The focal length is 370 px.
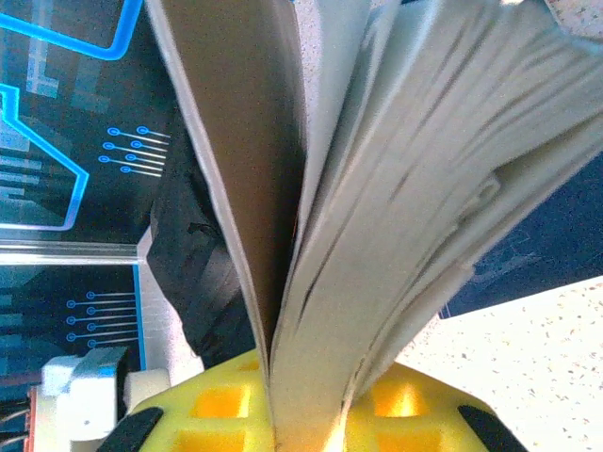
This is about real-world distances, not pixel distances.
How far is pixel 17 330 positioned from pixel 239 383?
889 millimetres

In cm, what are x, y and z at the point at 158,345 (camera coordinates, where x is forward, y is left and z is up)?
(72.5, 28.5, -22.8)

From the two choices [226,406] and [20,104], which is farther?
[20,104]

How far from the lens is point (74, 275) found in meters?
0.839

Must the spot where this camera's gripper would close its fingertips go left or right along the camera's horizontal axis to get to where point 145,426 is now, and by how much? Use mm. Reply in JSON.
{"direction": "left", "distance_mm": 26}

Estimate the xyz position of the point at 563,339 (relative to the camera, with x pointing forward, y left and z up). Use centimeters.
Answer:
(20.0, -14.3, -6.0)

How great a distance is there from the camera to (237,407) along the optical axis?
0.234 feet

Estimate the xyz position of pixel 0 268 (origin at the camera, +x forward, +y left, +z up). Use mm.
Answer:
(766, 635, -82)

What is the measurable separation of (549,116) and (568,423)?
0.712 ft

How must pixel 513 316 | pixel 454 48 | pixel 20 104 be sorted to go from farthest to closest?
pixel 20 104 > pixel 513 316 > pixel 454 48

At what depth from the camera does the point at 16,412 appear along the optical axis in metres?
0.534

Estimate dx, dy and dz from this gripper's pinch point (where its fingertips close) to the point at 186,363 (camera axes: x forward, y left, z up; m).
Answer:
(0.516, 0.195, -0.188)

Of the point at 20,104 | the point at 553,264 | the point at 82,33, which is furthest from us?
the point at 20,104

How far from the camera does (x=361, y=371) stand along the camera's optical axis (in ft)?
0.211

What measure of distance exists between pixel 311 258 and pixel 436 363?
9.45 inches

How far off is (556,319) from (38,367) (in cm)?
88.0

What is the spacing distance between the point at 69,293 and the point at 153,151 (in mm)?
424

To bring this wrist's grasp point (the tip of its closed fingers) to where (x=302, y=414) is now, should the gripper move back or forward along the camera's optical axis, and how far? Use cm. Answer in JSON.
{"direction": "back", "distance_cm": 2.6}

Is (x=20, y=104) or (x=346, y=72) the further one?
(x=20, y=104)

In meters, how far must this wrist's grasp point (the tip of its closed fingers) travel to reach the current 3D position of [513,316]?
0.181

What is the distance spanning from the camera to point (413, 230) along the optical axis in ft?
0.182

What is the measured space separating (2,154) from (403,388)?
27.99 inches

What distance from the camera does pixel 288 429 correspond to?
6.8cm

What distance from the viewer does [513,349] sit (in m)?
0.219

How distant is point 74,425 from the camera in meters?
0.212

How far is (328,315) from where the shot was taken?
59 mm

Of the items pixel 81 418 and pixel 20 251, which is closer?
pixel 81 418
